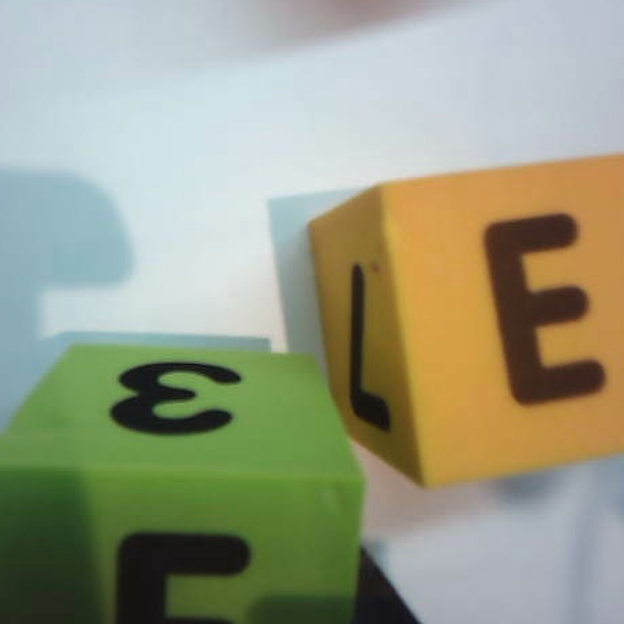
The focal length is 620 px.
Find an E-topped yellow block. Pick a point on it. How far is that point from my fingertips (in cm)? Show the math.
Where the fingertips would meet: at (178, 546), depth ≈ 9.5 cm
E-topped yellow block: at (492, 297), depth ≈ 10.4 cm
Ahead = object depth - fingertip depth = 10.4 - 9.5 = 0.9 cm
Right of the fingertips ≈ 5.2 cm
Down from the fingertips ≈ -3.8 cm
Total distance = √(ahead² + right² + down²) = √(0.9² + 5.2² + (-3.8)²) = 6.5 cm
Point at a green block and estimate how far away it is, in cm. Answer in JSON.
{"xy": [160, 487], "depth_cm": 7.7}
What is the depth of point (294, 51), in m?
0.153
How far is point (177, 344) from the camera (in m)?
0.147
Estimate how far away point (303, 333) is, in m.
0.150
